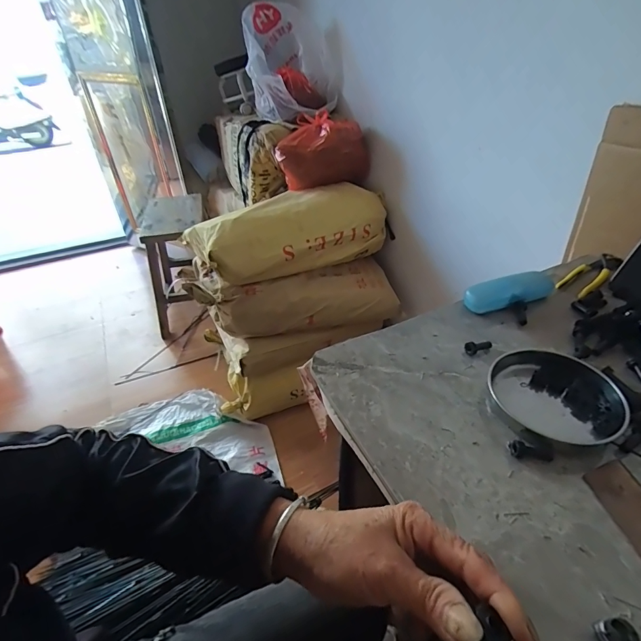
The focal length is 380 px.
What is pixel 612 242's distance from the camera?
2.378 feet

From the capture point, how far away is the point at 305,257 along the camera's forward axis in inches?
47.57

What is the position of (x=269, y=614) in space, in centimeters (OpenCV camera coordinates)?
(-6.2, 35.7, 46.6)

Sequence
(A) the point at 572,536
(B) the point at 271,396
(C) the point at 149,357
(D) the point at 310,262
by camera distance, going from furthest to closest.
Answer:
(C) the point at 149,357 > (B) the point at 271,396 > (D) the point at 310,262 > (A) the point at 572,536

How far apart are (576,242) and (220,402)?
1.181 meters

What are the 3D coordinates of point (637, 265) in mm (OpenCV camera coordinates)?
(529, -91, 640)

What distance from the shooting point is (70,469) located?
28.4 centimetres

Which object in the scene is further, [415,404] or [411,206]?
[411,206]

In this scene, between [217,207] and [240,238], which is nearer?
[240,238]

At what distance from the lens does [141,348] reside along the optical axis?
192.0 centimetres

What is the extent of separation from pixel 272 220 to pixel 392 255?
807mm

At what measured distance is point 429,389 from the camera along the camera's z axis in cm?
49.0

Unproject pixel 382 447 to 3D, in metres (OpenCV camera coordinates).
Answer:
(0.069, 0.141, 0.425)

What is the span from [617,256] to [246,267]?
847mm

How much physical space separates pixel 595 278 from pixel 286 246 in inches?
29.99

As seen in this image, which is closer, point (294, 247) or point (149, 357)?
point (294, 247)

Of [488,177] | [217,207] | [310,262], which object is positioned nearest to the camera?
[310,262]

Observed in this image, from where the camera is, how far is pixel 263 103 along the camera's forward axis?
1482 millimetres

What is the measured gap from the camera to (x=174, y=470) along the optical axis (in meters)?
0.303

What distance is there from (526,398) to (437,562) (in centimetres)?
30.8

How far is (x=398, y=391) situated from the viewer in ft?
1.606

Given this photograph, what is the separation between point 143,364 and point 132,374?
2.39 inches

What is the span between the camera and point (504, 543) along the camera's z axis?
1.135 ft
